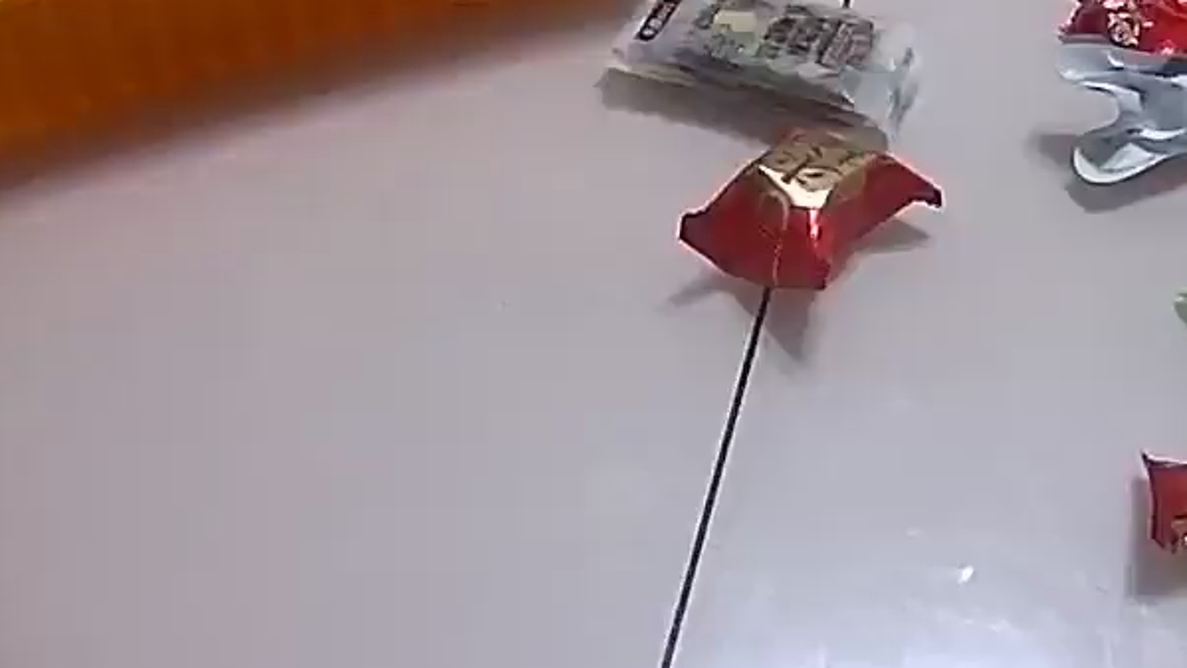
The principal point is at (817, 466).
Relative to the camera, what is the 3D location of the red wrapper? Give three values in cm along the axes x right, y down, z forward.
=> (12.6, -11.5, 45.8)
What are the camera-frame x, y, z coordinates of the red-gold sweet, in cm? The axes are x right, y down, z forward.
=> (1.1, -3.9, 37.4)
